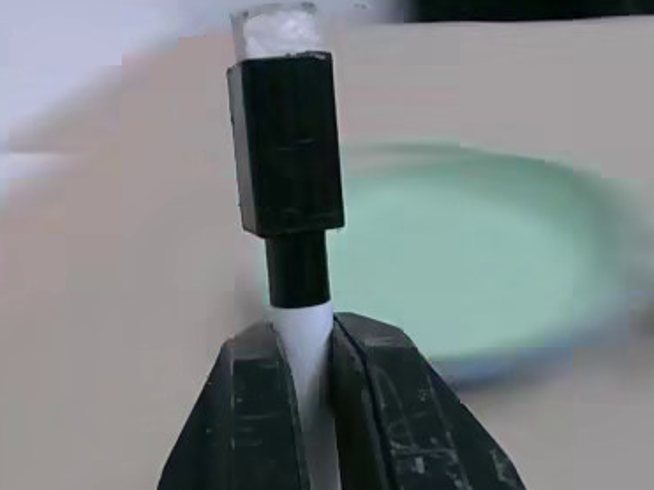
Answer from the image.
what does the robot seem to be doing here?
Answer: it seems to be gripping a marker and moving it over a light surface.
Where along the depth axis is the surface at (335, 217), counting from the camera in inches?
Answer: The z-distance from the camera to the surface at (335, 217) is 3.7 in.
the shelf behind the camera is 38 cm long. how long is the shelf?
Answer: 38 cm
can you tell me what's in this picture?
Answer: a dark two-fingered gripper holds a white and black marker-like object with a white fuzzy-looking tip, with a blurry pale green round plate or dish on a light surface behind it.
